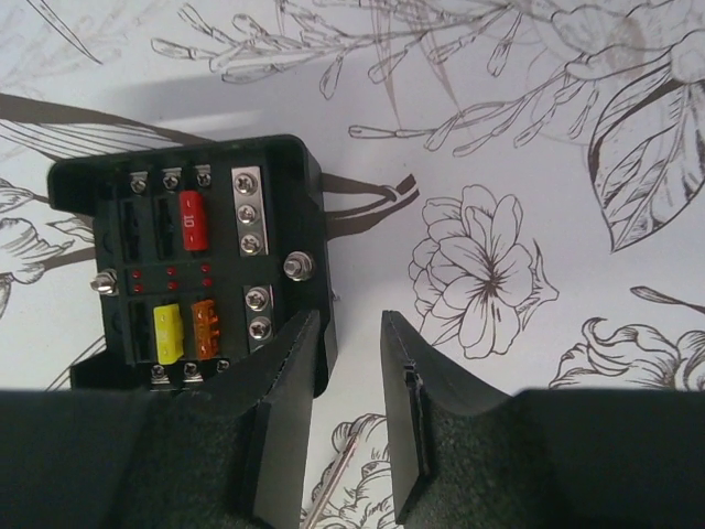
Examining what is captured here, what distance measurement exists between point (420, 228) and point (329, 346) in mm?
56

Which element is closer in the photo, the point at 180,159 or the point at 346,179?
the point at 180,159

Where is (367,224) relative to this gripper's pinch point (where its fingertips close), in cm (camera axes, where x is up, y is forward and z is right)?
(3.4, 1.8, 1.0)

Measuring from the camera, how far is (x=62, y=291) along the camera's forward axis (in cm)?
17.7

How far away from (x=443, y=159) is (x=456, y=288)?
0.05 metres

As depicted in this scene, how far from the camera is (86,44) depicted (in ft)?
0.56

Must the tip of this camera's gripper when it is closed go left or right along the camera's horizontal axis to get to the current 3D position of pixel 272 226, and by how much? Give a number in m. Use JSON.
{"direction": "left", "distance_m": 0.022}

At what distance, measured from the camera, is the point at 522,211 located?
16.3cm

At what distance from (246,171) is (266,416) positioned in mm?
100

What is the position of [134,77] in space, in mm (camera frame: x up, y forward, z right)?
(75, 170, -88)

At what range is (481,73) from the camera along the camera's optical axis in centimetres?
16.1

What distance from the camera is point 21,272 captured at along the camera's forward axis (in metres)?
0.18

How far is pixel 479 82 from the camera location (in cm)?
16.2

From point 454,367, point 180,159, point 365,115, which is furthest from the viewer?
point 365,115

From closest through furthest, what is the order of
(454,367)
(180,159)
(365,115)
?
(454,367) < (180,159) < (365,115)

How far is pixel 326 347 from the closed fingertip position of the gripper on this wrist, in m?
0.01

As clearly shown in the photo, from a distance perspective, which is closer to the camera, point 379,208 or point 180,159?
point 180,159

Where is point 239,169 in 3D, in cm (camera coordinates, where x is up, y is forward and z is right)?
(3.3, 14.4, -3.9)

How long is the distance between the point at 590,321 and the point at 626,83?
89mm

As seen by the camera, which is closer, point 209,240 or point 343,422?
point 209,240

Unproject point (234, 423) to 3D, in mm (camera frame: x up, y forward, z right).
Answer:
(-17, 46, -13)

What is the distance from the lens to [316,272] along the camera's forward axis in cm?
15.4

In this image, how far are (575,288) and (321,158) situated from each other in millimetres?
109

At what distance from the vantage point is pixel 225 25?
0.17 metres

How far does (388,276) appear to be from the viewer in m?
0.17

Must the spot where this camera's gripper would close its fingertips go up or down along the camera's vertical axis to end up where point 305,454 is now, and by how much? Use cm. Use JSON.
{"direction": "down", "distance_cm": 3.2}

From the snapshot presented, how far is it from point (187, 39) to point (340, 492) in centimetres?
19.0
